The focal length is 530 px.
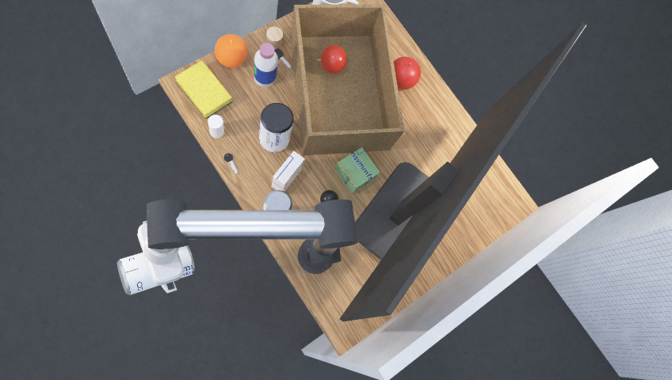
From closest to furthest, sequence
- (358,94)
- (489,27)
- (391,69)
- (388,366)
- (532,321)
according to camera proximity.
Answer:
(388,366) → (391,69) → (358,94) → (532,321) → (489,27)

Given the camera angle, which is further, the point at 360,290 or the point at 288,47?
the point at 288,47

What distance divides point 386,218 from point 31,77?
4.700 ft

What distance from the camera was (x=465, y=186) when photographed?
75.4cm

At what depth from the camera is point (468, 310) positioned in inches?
30.51

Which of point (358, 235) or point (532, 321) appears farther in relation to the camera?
point (532, 321)

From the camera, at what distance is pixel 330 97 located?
3.966ft

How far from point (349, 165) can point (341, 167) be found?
0.018m

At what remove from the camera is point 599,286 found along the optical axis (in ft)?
5.621

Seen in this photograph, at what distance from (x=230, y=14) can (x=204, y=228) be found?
1237 millimetres

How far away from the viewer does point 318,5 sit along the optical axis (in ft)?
3.715

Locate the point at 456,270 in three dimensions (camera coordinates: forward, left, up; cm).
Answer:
(114.8, -26.2, -17.6)

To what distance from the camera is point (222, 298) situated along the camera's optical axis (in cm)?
174.4

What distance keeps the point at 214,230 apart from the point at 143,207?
1130 millimetres

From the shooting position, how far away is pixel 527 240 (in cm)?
92.7

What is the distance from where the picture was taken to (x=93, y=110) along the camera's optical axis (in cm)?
184.0

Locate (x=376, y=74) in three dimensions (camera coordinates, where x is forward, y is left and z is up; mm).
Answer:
(1232, -96, 270)
